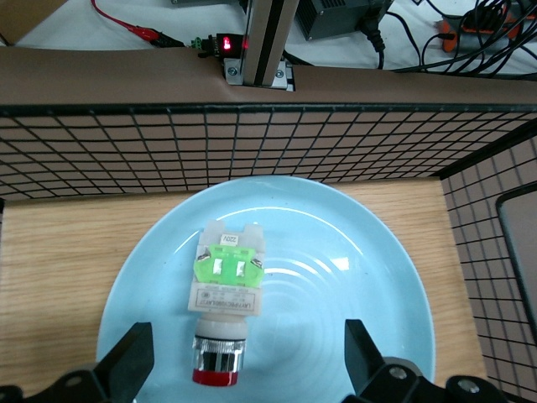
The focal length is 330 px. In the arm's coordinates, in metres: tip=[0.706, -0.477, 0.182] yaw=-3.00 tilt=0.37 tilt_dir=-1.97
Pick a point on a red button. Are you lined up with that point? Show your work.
Red button: pixel (224, 295)
Where the gripper would land: (248, 326)
Offset right in the image ≈ -0.013 m
Offset up in the image ≈ 0.016 m
Image right, in the arm's axes = (cos(yaw), sin(yaw)) = (cos(-3.00), sin(-3.00)) = (-0.990, -0.141)
Image up, in the arm's axes = (-sin(yaw), cos(yaw)) = (0.141, -0.990)
Move = offset right * image right + offset up * image up = -0.013 * (-0.990, -0.141) + 0.016 * (0.141, -0.990) = (0.015, -0.014) m
New position = tip + move = (0.706, -0.477) + (0.015, -0.014) = (0.721, -0.491) m
Distance to move = sqrt(0.015^2 + (-0.014)^2) = 0.021 m
Lined up (within 0.02 m)? 0.021 >= 0.02, so no
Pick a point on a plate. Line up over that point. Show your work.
Plate: pixel (344, 269)
Where the gripper would land: (248, 326)
Offset right in the image ≈ 0.064 m
Offset up in the image ≈ 0.030 m
Image right, in the arm's axes = (cos(yaw), sin(yaw)) = (cos(-3.00), sin(-3.00)) = (-0.990, -0.141)
Image up, in the arm's axes = (-sin(yaw), cos(yaw)) = (0.141, -0.990)
Move = offset right * image right + offset up * image up = 0.064 * (-0.990, -0.141) + 0.030 * (0.141, -0.990) = (-0.059, -0.039) m
New position = tip + move = (0.706, -0.477) + (-0.059, -0.039) = (0.647, -0.516) m
Distance to move = sqrt((-0.059)^2 + (-0.039)^2) = 0.071 m
Lined up to begin with (within 0.02 m)? 0.071 >= 0.02, so no
